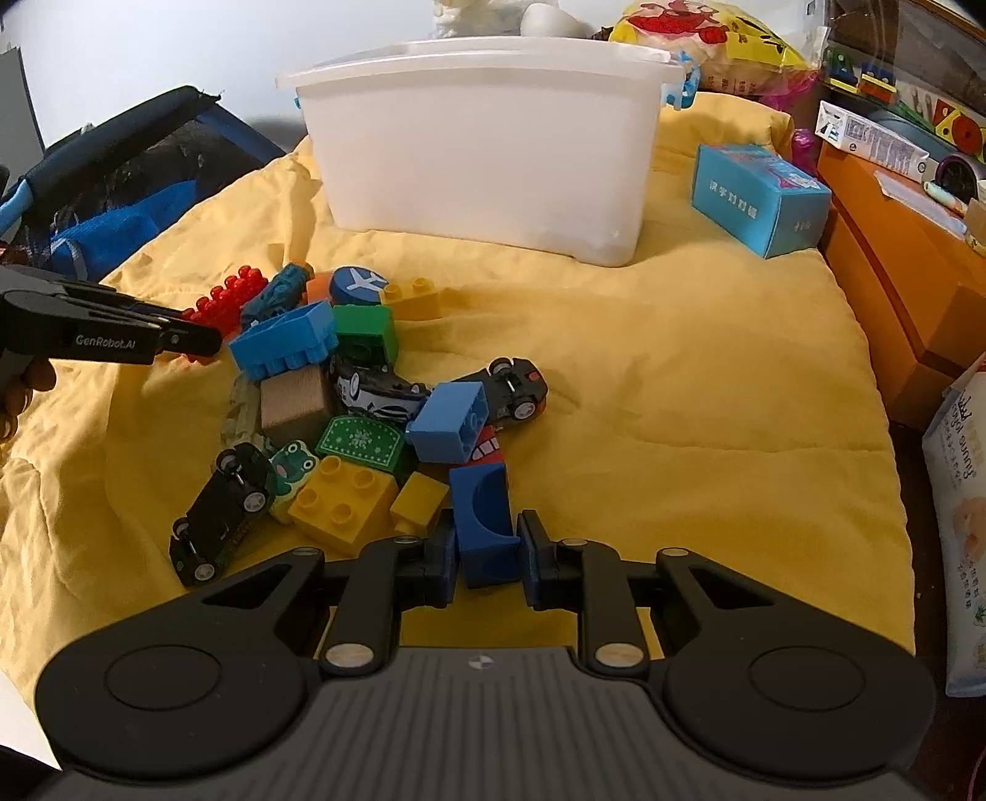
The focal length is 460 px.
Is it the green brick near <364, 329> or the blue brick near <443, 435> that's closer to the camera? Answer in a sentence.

The blue brick is closer.

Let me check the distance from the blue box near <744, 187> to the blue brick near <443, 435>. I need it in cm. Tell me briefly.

Roughly 32 cm in a straight line.

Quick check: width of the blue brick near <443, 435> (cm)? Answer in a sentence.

I'd estimate 3 cm.

